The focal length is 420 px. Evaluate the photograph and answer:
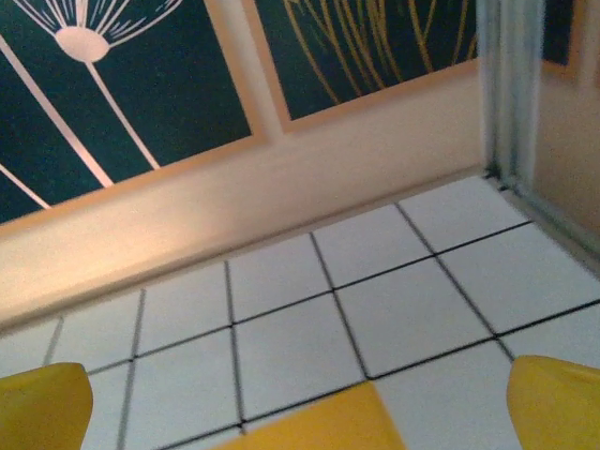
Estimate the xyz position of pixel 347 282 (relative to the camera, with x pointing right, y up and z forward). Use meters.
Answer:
(0.045, -0.054, 0.402)

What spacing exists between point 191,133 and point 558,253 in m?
0.362

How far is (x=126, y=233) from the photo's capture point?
47.0cm

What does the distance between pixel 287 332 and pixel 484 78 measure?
337 millimetres

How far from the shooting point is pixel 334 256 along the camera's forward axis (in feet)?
1.427

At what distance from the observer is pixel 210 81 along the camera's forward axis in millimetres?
413

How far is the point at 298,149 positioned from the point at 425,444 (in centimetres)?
30.5

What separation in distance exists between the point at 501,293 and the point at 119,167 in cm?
38.3

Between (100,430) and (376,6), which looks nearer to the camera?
(100,430)

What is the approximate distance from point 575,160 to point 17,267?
593 millimetres

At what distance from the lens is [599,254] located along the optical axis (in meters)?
0.355

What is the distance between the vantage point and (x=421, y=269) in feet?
1.283

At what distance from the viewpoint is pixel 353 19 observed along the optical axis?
1.337 feet

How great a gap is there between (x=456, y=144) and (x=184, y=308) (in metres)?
0.356

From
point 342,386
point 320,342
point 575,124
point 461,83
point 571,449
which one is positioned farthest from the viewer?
point 461,83

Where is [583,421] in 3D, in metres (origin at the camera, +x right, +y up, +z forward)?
(0.047, -0.033, 0.071)

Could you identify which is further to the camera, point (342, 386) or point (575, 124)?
point (575, 124)

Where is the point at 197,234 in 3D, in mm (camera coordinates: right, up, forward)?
(-119, -11, 487)

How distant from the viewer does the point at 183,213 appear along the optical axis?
47.2cm

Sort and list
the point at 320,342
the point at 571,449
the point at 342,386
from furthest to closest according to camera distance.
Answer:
the point at 320,342
the point at 342,386
the point at 571,449

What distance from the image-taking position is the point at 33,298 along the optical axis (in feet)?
1.591

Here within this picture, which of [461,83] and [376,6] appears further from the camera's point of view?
[461,83]

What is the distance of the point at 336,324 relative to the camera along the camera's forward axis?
1.205ft
